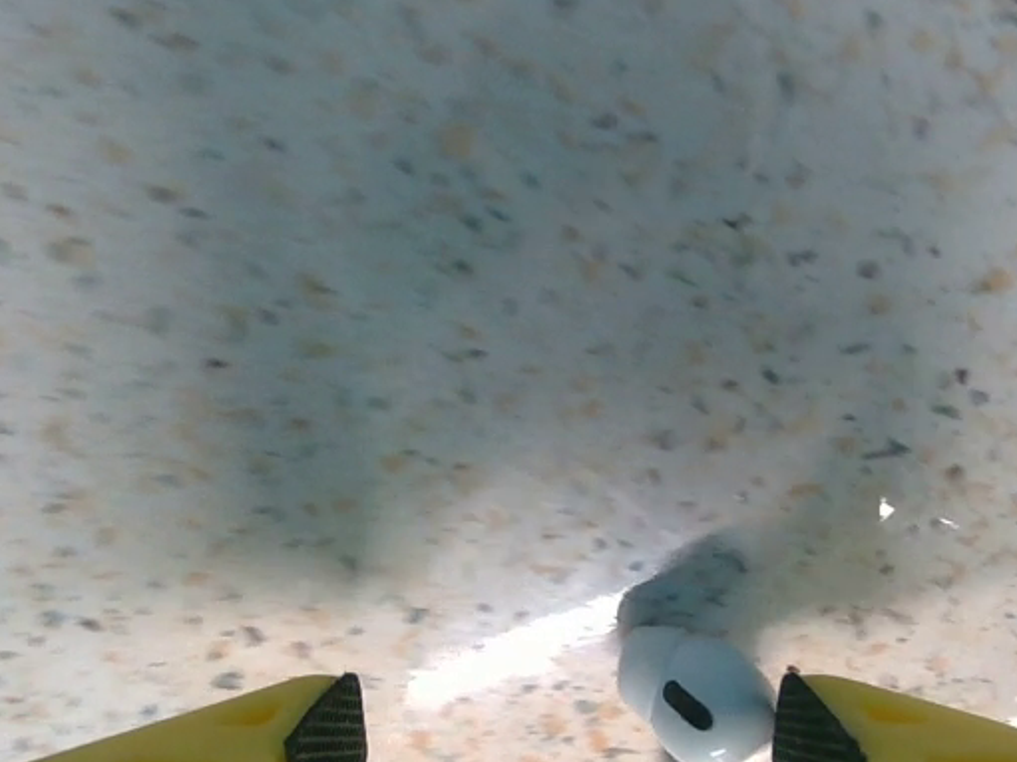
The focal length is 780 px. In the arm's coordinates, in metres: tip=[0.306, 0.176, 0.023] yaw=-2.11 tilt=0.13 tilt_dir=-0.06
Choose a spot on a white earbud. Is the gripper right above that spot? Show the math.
White earbud: pixel (697, 705)
Where the gripper would land: (573, 639)
Gap right in the picture ≈ 0.015 m
Gap up in the picture ≈ 0.000 m
Picture right, in the arm's axes = (cos(yaw), sin(yaw)) = (cos(-2.11), sin(-2.11)) = (-0.513, -0.858)
Picture up, in the arm's axes = (-sin(yaw), cos(yaw)) = (0.858, -0.513)
Move = gap right × picture right + gap up × picture up = 0.015 × (-0.513, -0.858) + 0.000 × (0.858, -0.513) = (-0.008, -0.013) m
Goal = tip + move = (0.306, 0.176) + (-0.008, -0.013) = (0.298, 0.163) m
Distance to move = √((-0.008)² + (-0.013)²) = 0.015 m
Lined up (within 0.02 m)? 0.015 < 0.02, so yes
